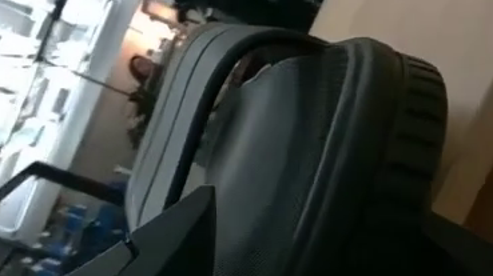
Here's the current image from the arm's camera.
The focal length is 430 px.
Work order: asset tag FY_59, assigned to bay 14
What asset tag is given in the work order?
The asset tag is FY_59.
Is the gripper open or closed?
The gripper appears to be open, with its black fingers apart.
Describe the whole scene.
A large dark grey and black object that looks like a bag or padded case fills the middle of a tilted, blurry indoor view. A very bright area is on the left with some blue items below it, and a plain tan surface is on the right. Black angular parts, likely of the gripper, show at the lower left.
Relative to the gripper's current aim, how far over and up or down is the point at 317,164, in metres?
0.002 right / 0.020 up
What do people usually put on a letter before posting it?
A postage stamp
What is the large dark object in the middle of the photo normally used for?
It looks like a bag or padded case, which is normally used for carrying and protecting things.
